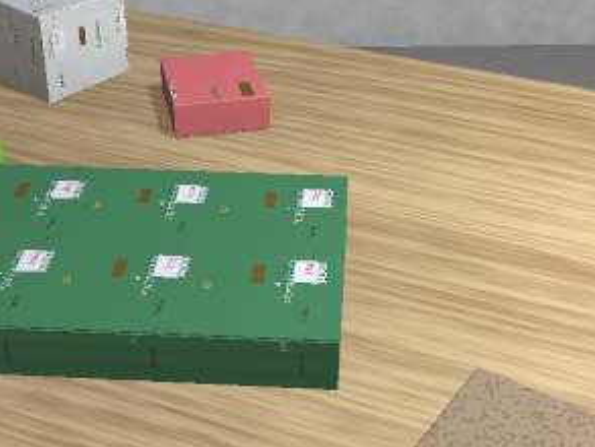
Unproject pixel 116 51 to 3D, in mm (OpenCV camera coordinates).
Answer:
(-142, -135, 876)

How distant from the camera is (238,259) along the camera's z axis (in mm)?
619

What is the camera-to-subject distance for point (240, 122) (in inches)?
31.62

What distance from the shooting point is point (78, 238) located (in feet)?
2.084

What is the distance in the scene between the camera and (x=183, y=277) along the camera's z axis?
1.983 ft

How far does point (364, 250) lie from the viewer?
681 mm

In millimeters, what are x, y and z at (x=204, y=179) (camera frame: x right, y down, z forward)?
(-58, -27, 690)

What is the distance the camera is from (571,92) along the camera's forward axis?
863 mm

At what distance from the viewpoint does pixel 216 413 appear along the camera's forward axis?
56.1 cm

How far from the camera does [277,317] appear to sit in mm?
575

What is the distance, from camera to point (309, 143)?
2.606 feet

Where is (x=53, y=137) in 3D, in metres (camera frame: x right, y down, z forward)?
(-0.175, -0.062, 0.801)
